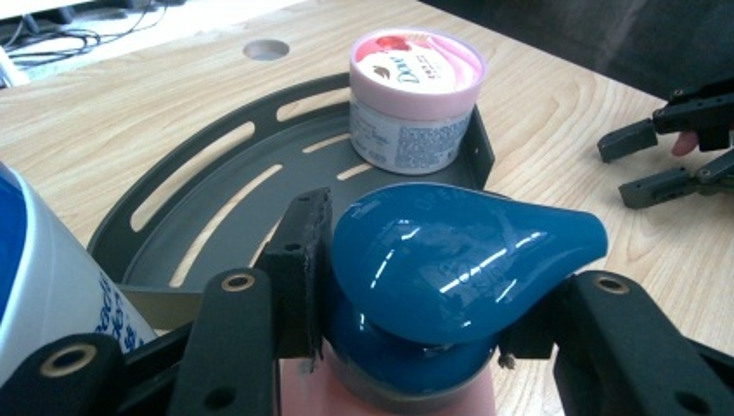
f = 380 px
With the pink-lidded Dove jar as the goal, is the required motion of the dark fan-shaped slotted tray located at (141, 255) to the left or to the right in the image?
right
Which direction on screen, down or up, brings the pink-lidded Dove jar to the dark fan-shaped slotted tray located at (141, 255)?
down
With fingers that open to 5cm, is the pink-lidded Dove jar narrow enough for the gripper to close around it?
No
